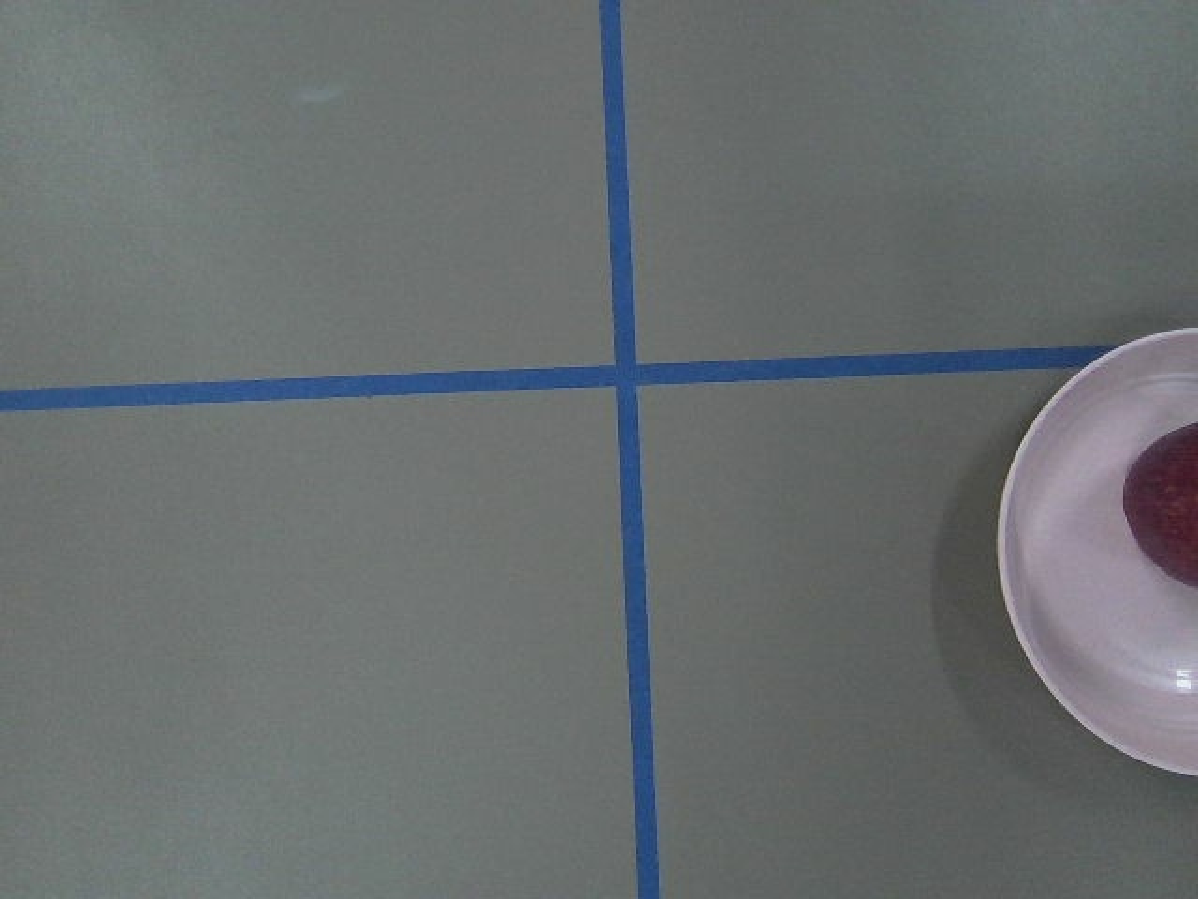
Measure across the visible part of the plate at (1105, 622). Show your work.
Physical size ≈ 16.5 cm
Opposite edges: (1097, 360), (1097, 735)
Apparent size = 735 − 360 = 375 px
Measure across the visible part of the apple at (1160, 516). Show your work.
Physical size ≈ 5.8 cm
Opposite edges: (1160, 437), (1160, 568)
Apparent size = 568 − 437 = 131 px
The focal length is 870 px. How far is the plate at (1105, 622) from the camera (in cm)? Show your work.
Distance = focal length × physical size ÷ apparent size = 870 × 16.5 ÷ 375 = 38.3 cm
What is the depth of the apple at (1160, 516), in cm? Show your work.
Distance = focal length × physical size ÷ apparent size = 870 × 5.8 ÷ 131 = 38.5 cm
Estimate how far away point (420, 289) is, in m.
0.42
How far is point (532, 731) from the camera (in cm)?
40.9
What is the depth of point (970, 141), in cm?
42.0
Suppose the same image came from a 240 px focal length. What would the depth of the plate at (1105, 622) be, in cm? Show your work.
Distance = focal length × physical size ÷ apparent size = 240 × 16.5 ÷ 375 = 10.6 cm
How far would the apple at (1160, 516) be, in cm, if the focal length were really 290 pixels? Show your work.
Distance = focal length × physical size ÷ apparent size = 290 × 5.8 ÷ 131 = 12.8 cm
